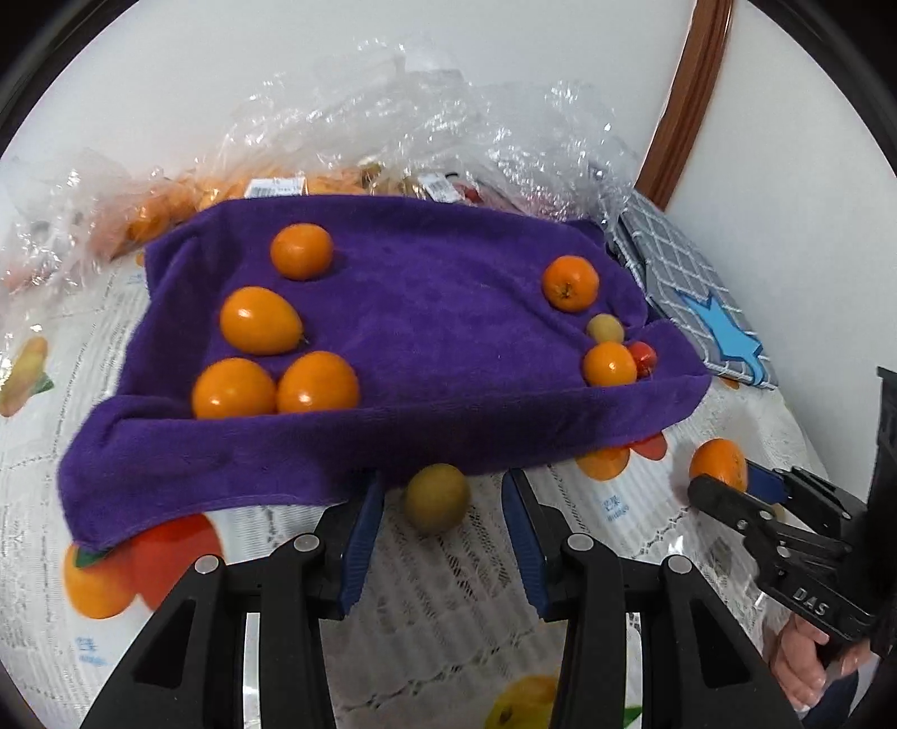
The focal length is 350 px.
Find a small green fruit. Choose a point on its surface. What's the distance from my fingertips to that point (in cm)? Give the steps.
Where the fingertips would meet: at (442, 478), depth ≈ 13.1 cm
Small green fruit: at (436, 497), depth ≈ 11.3 cm
Forward = object depth − fingertip depth = 11.3 − 13.1 = -1.8 cm
Right of the fingertips ≈ -0.2 cm
Down from the fingertips ≈ 0.2 cm
Distance = √(forward² + right² + down²) = √((-1.8)² + (-0.2)² + 0.2²) = 1.8 cm
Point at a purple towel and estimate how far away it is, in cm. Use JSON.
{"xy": [438, 314], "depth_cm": 20.4}
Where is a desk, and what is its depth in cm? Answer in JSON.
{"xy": [449, 606], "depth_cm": 10.6}
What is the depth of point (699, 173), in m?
0.420
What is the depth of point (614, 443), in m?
0.168
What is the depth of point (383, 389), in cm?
15.7
